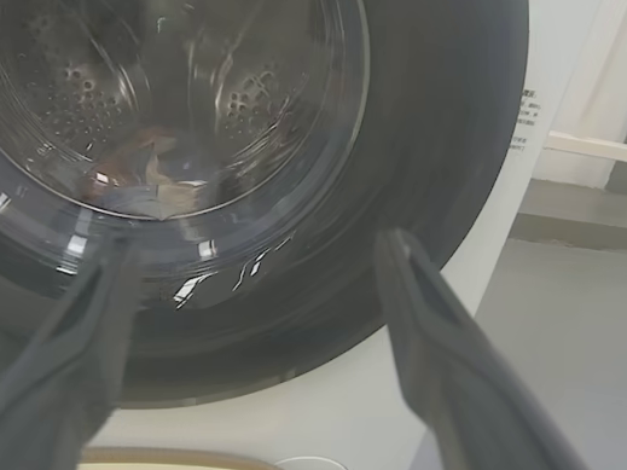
**Question:** Compare the depth of the surface at (441,350) and the surface at (212,238). Which is farther?
**Answer:** surface at (212,238)

**Question:** Quick check: how far is the surface at (215,177) from the surface at (441,350)? In metres, please. Number only.
**Answer:** 0.367

**Question:** Give the depth of the surface at (215,177) relative to the camera. In metres, please. Number only.
**Answer:** 0.432

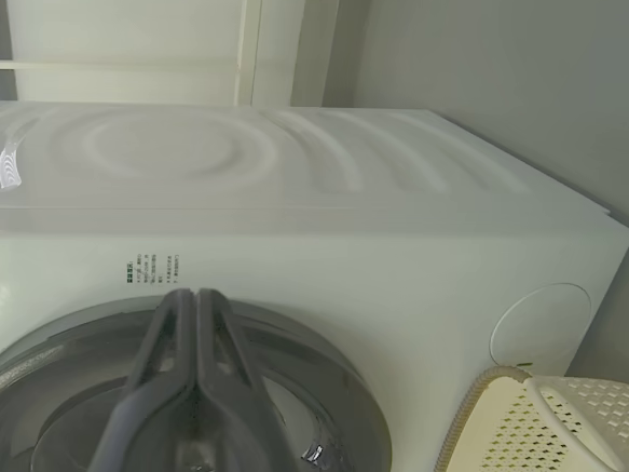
**Question:** Compare the depth of the surface at (337,371) and the surface at (533,82). Which is farther?
**Answer:** surface at (533,82)

**Question:** Quick check: how far is the surface at (337,371) from the surface at (379,92)? In metres, please. Number only.
**Answer:** 0.794

**Question:** Give the depth of the surface at (379,92) relative to the camera. In metres, please. Number only.
**Answer:** 1.177

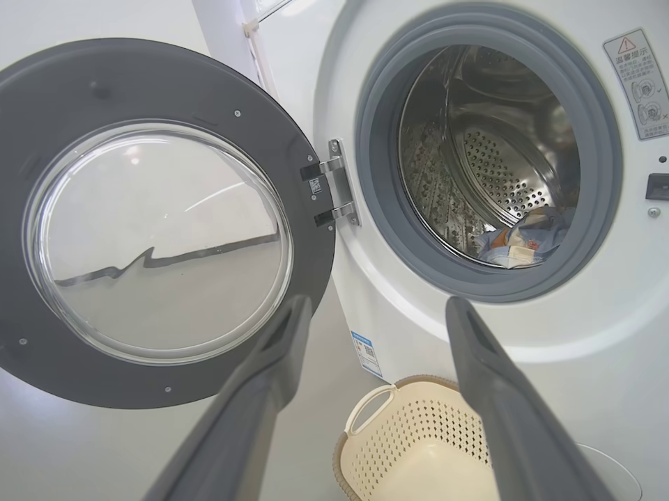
**Question:** Compare the depth of the surface at (143,456) and the surface at (237,114). Which is farther?
**Answer:** surface at (143,456)

**Question:** Quick check: how far is the surface at (143,456) from the surface at (309,131)? In metres, please. Number only.
**Answer:** 0.750

**Question:** Give the depth of the surface at (204,449) relative to the camera. In metres, please. Number only.
**Answer:** 0.060

